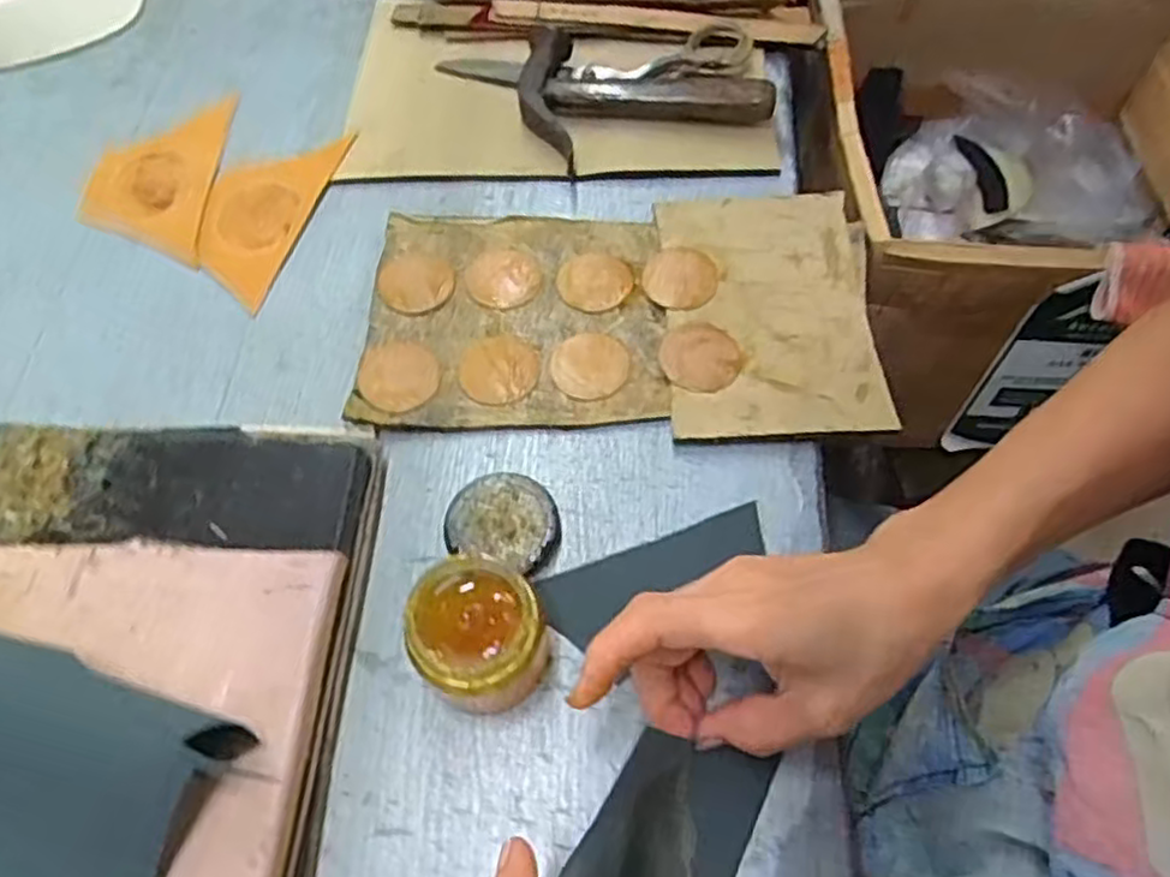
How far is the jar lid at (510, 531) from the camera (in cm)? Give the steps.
Edge pixels: (443, 524), (561, 524)
Physical size ≈ 6.1 cm
Size in pixels = 561 - 443 = 118 px
Focal length ≈ 830 px
Distance from the camera = focal length × physical size / size in pixels = 830 × 6.1 / 118 = 42.9 cm
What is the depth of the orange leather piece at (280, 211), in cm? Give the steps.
Edge pixels: (354, 134), (251, 314)
Physical size ≈ 13.6 cm
Size in pixels = √((354 - 251)² + (314 - 134)²) = 207 px
Distance from the camera = focal length × physical size / size in pixels = 830 × 13.6 / 207 = 54.5 cm
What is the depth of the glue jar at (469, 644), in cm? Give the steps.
Edge pixels: (479, 556), (480, 713)
Physical size ≈ 7.1 cm
Size in pixels = √((480 - 479)² + (713 - 556)²) = 157 px
Distance from the camera = focal length × physical size / size in pixels = 830 × 7.1 / 157 = 37.5 cm
